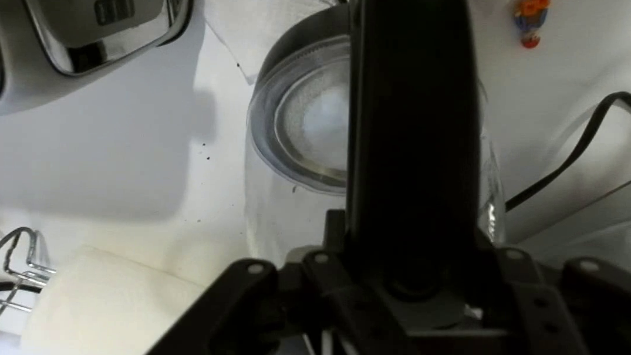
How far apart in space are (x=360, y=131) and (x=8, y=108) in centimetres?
15.6

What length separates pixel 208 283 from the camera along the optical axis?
0.501 m

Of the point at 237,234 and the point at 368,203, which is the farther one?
the point at 237,234

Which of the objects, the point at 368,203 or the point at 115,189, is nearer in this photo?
the point at 368,203

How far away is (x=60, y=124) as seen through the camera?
39.2 centimetres

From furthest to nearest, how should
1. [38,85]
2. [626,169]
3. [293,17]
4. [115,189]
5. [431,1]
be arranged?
1. [115,189]
2. [626,169]
3. [293,17]
4. [38,85]
5. [431,1]

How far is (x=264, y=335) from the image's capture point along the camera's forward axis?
0.116m

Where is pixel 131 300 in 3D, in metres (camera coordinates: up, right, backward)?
(-0.126, -0.189, -0.440)

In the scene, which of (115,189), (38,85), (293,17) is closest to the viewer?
(38,85)

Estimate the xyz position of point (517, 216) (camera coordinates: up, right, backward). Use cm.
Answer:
(-3.7, 19.0, -40.4)

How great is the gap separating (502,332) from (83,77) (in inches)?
7.97

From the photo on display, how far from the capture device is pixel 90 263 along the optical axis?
17.77 inches

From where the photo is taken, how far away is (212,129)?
0.385 metres

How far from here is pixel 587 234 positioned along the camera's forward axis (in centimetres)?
34.5

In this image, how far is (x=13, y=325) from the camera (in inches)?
21.48

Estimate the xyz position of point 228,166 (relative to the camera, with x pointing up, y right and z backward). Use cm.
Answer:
(1.0, -8.2, -40.6)

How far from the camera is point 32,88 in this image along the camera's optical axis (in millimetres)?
182

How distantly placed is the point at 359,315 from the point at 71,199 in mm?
435

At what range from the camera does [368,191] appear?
0.132 m

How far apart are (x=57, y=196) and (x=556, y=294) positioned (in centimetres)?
46.7

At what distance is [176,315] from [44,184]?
0.187 meters

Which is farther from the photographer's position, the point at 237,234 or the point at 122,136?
the point at 237,234

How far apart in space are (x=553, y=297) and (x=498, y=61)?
0.886 ft
